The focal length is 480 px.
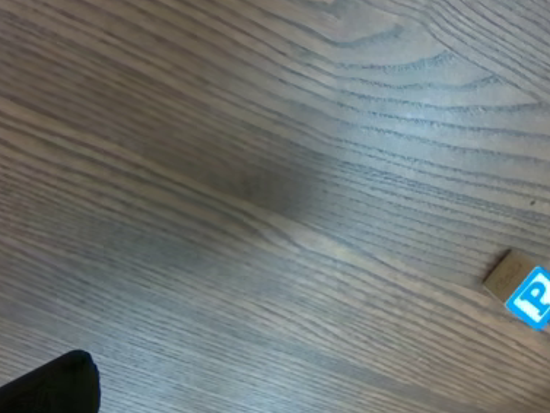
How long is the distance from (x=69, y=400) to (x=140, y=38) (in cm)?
20.7

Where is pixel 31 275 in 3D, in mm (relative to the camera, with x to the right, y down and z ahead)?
(-132, 38, 278)

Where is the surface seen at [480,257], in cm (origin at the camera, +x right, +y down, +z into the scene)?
(12.7, 3.2, 27.8)

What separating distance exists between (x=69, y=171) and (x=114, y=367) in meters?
0.12

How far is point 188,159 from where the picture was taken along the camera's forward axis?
26.5 cm

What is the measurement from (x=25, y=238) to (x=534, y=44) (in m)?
0.30

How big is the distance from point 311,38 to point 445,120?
0.09 m

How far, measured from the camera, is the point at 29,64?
0.25 metres

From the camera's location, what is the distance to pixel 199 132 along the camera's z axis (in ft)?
0.86

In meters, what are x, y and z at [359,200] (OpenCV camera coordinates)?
(0.049, -0.003, 0.270)

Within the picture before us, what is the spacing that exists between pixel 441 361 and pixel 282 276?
0.391 ft

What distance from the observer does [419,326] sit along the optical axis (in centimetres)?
28.8

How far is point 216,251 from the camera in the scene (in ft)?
0.91

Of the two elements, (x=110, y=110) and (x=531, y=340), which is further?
(x=531, y=340)

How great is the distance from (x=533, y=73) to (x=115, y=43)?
227 millimetres

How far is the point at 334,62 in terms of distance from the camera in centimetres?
25.4

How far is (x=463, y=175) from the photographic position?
26.7cm

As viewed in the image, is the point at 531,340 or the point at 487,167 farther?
the point at 531,340

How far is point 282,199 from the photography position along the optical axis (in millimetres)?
270

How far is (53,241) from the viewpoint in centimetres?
27.4
